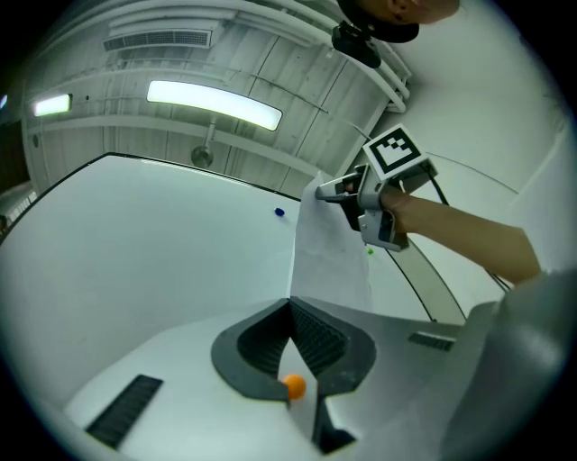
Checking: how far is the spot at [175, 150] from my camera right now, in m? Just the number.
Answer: 1.049
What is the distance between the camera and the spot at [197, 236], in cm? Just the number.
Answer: 20.0
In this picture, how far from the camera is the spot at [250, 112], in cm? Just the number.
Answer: 82.8
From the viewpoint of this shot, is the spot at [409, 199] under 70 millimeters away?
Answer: nope
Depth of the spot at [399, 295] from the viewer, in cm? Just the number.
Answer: 32.3
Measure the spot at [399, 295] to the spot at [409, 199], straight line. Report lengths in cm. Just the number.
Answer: 34.7
